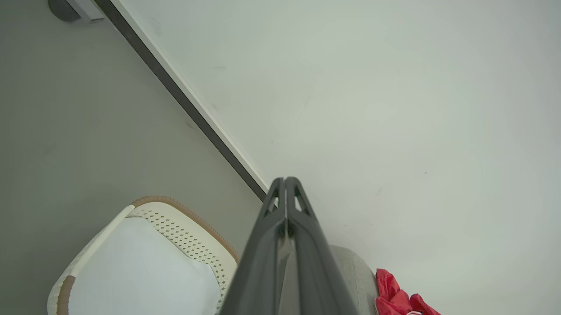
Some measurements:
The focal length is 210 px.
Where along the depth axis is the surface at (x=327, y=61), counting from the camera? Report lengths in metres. 0.564 m
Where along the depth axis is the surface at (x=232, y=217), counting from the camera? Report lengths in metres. 0.734 m
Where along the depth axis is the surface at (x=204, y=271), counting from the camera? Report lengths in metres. 0.497 m
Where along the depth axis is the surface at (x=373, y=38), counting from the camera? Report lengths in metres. 0.517 m
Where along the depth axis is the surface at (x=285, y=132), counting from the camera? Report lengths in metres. 0.705 m
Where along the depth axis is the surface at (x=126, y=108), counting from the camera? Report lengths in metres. 0.543 m
